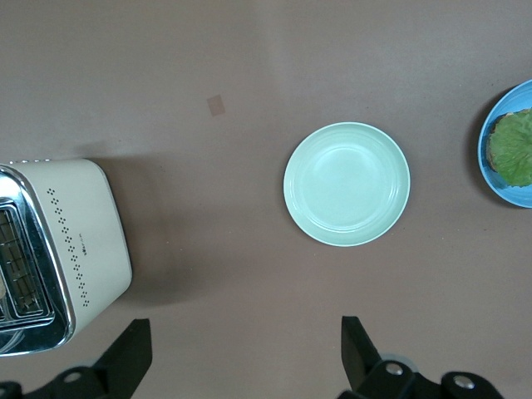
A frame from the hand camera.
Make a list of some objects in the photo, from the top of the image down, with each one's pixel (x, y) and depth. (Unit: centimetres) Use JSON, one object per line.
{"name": "green lettuce leaf", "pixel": [509, 143], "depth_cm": 48.1}
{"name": "mint green plate", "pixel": [347, 184], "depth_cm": 52.9}
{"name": "white toaster", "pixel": [64, 258], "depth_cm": 41.1}

